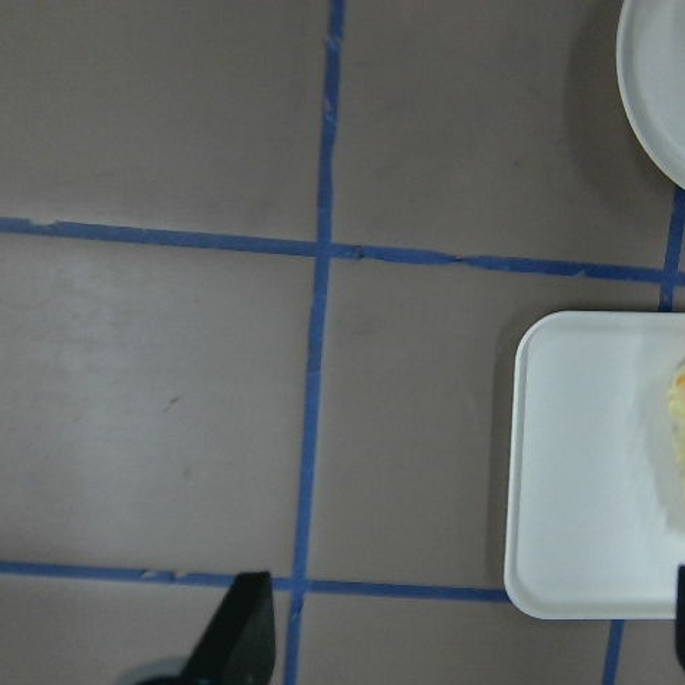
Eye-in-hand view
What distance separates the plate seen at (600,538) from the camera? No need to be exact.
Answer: about 48 cm
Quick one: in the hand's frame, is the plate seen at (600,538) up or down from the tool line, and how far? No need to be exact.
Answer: 12 cm down
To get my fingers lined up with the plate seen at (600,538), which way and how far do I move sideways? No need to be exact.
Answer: 12 cm right
